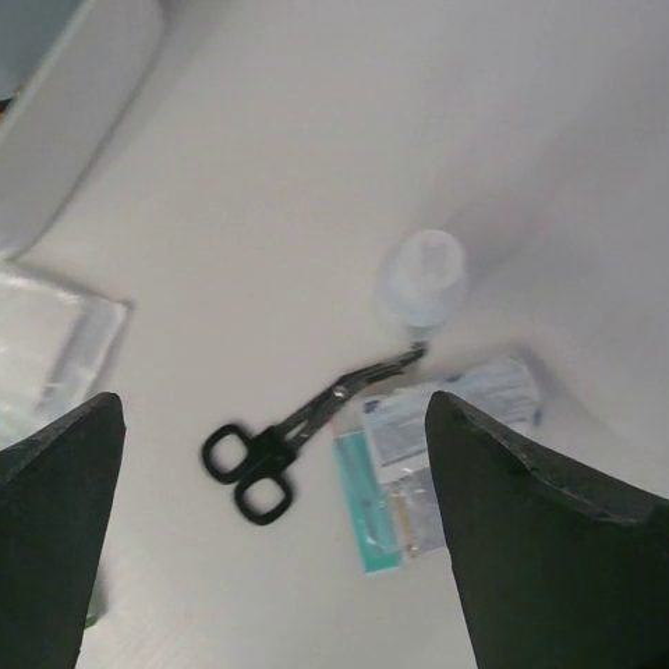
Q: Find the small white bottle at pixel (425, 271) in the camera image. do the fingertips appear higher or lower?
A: lower
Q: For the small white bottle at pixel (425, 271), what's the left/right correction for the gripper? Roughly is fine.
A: right 3 in
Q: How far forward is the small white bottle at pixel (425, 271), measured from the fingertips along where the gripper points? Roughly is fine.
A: 4 in
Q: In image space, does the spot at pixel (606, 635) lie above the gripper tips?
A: no
